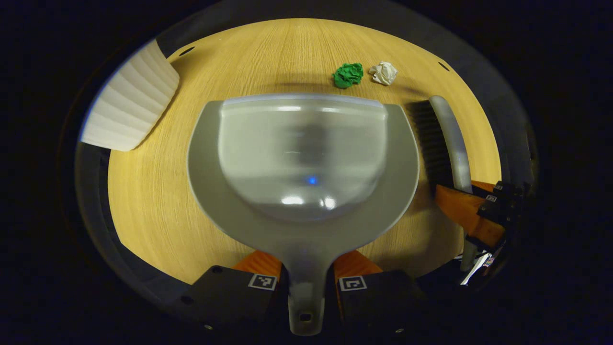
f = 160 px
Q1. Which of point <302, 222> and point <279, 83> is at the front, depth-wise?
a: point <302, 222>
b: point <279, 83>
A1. a

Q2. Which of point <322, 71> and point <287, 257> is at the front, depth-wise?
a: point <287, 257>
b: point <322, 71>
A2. a

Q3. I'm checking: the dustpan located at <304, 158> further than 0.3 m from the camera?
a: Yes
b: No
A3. b

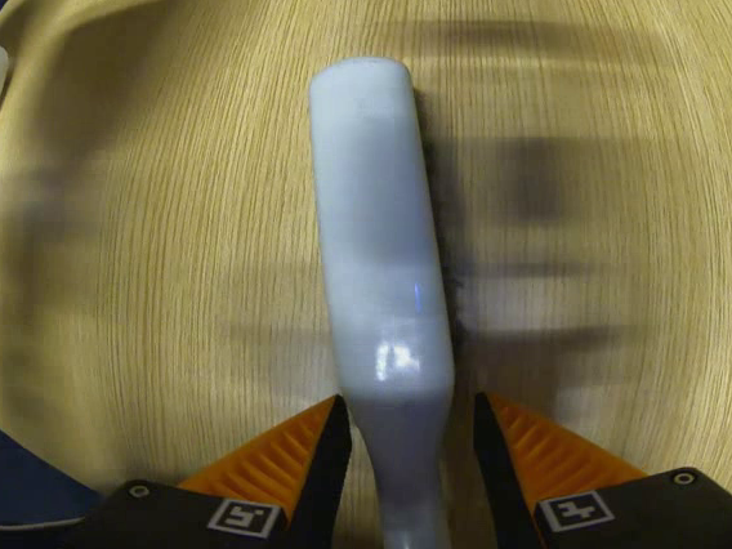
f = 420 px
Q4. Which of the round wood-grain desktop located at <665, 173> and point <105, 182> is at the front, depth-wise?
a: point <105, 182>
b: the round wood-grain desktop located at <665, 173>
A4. b

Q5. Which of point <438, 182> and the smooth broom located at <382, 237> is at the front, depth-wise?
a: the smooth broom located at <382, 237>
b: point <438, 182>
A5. a

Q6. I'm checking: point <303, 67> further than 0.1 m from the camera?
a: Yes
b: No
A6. a

